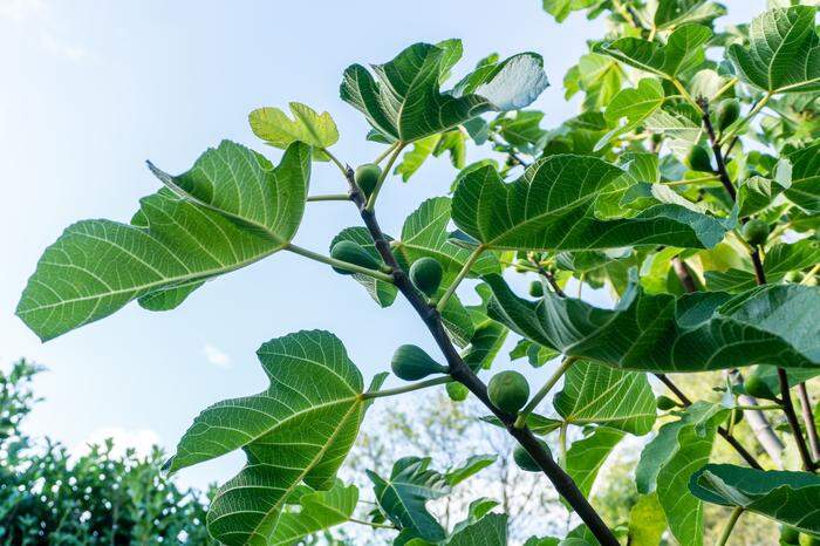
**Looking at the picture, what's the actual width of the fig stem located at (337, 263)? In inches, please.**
0.2 in

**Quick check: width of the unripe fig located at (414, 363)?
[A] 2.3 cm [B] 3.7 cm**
A

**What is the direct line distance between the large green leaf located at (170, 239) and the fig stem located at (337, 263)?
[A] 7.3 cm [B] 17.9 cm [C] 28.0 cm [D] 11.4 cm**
D

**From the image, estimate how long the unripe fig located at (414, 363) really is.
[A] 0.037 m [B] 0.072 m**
A

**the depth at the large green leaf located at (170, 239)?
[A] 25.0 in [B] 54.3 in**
A

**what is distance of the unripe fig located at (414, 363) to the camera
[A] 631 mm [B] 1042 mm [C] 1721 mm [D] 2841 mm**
A

